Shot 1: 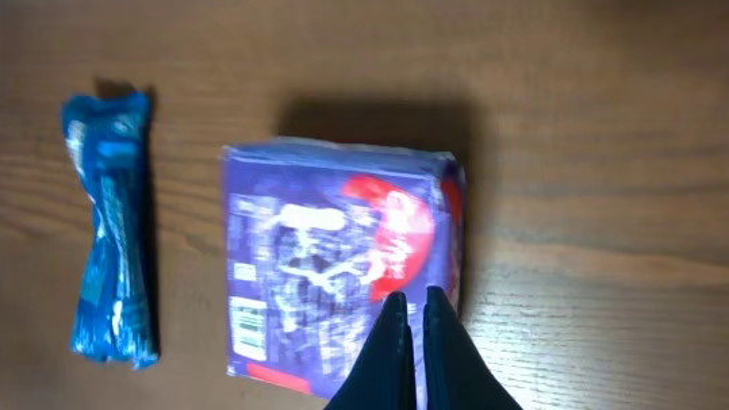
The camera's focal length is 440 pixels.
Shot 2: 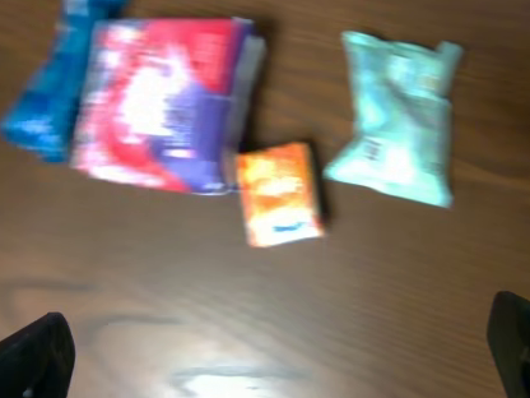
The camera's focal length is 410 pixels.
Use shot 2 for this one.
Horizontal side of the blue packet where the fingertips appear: left
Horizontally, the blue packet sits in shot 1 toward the left.
